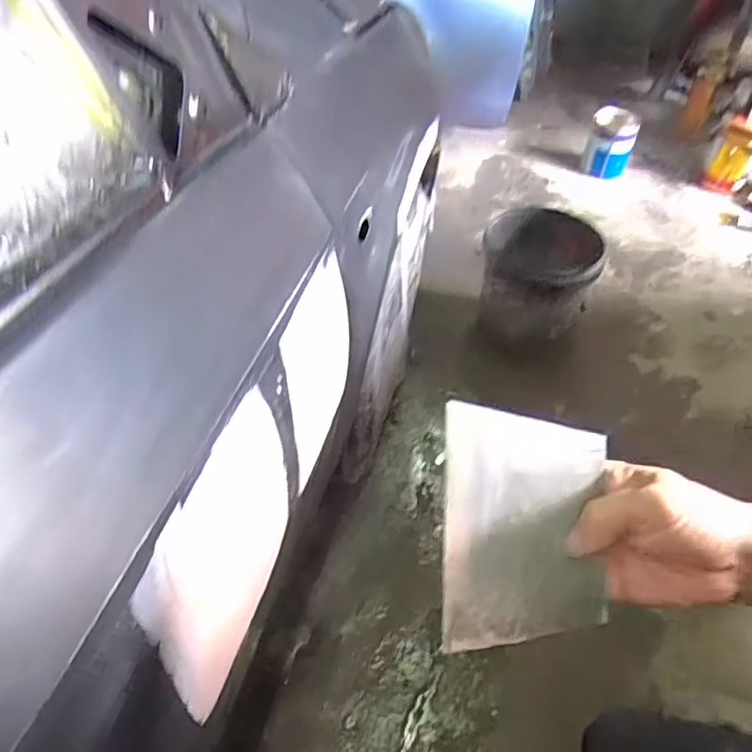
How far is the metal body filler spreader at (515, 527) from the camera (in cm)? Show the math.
Opposite edges: (478, 404), (478, 650)
Physical span ≈ 15.2 cm
Apparent span = 650 - 404 = 246 px
Focal length ≈ 600 px
Depth = focal length * physical span / apparent span = 600 * 15.2 / 246 = 37.1 cm
